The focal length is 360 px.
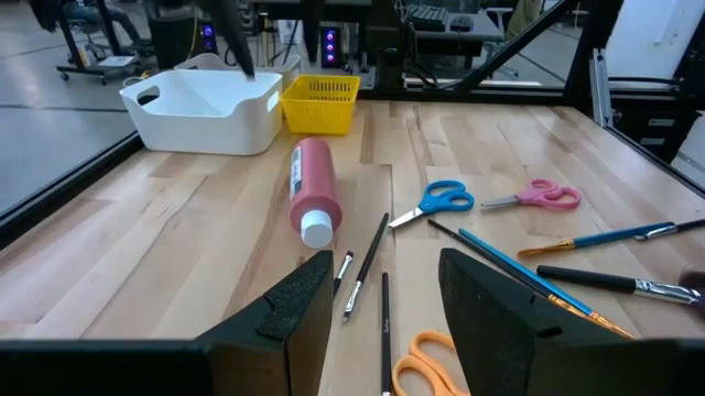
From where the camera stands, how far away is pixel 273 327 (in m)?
0.062

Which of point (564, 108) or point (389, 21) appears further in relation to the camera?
point (564, 108)

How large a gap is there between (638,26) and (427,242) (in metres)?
4.123

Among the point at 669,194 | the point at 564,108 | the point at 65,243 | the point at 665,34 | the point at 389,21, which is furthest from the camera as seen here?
the point at 665,34

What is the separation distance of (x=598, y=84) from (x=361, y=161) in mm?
485

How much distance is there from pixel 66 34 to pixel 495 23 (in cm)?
434.9

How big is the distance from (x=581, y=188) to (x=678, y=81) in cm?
50.1

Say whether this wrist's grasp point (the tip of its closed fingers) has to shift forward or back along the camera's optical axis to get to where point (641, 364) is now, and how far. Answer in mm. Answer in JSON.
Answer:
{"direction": "back", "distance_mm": 69}

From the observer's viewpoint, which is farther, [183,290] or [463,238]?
[463,238]

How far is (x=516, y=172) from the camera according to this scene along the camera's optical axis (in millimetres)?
471

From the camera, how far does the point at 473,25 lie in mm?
1120

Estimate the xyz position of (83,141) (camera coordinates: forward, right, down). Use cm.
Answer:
(259.4, -200.2, -44.6)

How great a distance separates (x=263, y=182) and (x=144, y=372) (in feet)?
1.369

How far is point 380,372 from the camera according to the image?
0.232 metres

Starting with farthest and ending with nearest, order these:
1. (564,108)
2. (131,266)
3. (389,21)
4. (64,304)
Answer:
(564,108)
(389,21)
(131,266)
(64,304)

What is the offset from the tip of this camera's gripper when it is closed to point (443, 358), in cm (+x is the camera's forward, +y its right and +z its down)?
(13.0, 4.9, 8.7)

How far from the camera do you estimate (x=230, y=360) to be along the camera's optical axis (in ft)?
0.128

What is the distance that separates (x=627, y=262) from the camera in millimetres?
324

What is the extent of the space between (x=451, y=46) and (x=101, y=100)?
3.557 metres

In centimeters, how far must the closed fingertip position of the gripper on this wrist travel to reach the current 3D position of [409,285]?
19.7

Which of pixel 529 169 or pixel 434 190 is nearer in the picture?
pixel 434 190

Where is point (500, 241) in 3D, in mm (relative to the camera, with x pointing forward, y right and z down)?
(348, 142, 39)

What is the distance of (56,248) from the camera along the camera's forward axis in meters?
0.333

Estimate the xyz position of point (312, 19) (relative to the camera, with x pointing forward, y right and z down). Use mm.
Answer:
(266, -32, -137)

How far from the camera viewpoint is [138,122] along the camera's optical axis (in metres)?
0.488

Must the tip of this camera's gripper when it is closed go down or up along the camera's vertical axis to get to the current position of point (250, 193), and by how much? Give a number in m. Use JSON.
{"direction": "up", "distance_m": 0.029}

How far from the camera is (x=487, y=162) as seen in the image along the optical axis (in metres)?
0.495
